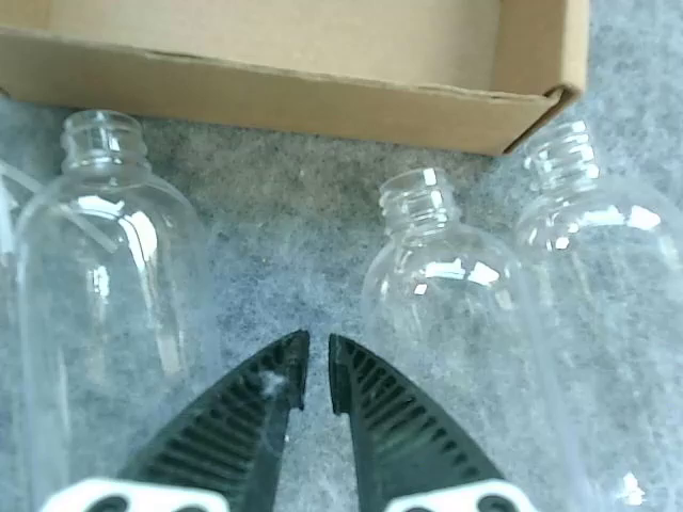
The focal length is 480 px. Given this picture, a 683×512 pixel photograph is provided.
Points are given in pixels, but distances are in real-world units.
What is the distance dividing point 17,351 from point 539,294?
0.485 feet

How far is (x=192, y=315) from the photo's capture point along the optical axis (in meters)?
0.136

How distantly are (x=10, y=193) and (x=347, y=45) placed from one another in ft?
0.356

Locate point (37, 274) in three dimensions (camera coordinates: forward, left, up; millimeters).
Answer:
(135, 88, -5)

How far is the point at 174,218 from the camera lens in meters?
0.140

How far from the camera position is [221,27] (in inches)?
5.91

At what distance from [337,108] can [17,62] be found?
0.256ft

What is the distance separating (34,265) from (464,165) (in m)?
0.128

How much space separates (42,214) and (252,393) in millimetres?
87

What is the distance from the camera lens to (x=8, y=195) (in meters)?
0.137

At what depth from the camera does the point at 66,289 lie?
134 mm

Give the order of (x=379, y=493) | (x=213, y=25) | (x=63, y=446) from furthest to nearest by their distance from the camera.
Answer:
(x=213, y=25), (x=63, y=446), (x=379, y=493)

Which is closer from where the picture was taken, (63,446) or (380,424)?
(380,424)

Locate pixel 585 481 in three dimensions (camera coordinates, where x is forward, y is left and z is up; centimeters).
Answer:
(13.5, -6.5, -6.3)

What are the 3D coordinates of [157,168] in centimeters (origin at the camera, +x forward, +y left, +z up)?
(14.3, 5.8, 2.6)

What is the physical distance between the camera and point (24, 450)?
0.127 m

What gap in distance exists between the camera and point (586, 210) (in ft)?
0.484

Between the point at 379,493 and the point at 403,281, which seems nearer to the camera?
the point at 379,493

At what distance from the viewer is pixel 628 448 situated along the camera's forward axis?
13.7cm

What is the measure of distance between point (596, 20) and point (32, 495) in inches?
8.58

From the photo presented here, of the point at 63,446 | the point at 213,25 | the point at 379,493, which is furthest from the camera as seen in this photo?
the point at 213,25

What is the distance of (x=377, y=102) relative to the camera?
0.389 ft

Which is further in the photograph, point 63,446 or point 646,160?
point 646,160
